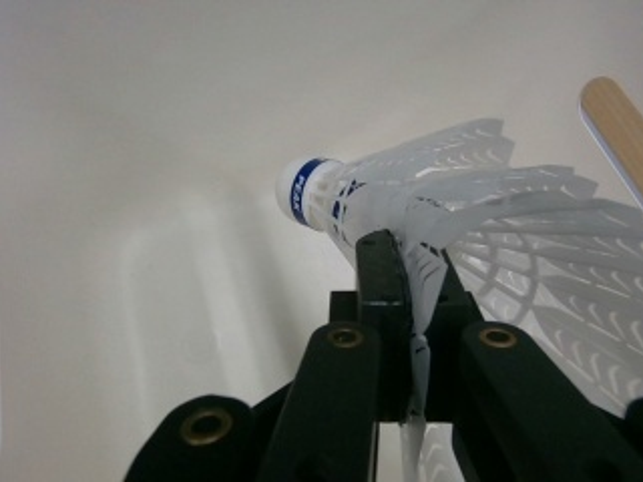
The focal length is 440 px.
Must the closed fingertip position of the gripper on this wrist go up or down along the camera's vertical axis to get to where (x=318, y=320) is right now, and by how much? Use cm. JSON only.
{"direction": "down", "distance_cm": 3.6}

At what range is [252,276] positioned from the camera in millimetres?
241

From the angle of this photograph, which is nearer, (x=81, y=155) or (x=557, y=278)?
(x=557, y=278)

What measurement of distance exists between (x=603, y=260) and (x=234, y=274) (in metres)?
0.18

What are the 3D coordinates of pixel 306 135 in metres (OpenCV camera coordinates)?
(-0.008, -0.057, 0.238)

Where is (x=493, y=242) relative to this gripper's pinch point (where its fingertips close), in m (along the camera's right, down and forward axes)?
(0.033, -0.006, 0.017)

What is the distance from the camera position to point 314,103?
22.1 cm

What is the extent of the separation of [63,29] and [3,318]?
97mm

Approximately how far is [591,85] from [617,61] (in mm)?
16

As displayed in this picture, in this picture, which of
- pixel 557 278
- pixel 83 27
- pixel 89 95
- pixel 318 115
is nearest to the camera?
pixel 557 278

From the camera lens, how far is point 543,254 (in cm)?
12.3

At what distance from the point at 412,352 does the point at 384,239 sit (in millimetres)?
34

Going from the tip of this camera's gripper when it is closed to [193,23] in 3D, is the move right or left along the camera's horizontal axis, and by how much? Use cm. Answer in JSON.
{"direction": "left", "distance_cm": 6.6}

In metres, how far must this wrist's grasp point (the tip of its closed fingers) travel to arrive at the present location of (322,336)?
0.04

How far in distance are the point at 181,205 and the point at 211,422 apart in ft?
0.66

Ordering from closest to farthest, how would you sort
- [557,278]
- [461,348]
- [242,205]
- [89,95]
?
[461,348], [557,278], [89,95], [242,205]

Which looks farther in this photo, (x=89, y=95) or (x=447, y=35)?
(x=447, y=35)

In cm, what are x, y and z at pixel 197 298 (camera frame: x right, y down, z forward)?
(-6.4, 3.0, 23.3)

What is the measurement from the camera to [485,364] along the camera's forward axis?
62 mm

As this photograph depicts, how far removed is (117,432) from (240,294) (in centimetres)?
8.1

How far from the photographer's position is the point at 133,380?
21.1 centimetres

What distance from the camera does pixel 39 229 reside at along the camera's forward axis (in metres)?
0.18

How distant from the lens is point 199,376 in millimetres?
216

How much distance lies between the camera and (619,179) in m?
0.19

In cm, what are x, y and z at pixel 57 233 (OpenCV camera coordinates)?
(-11.4, -0.3, 19.8)

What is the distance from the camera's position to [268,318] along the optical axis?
23.2 cm
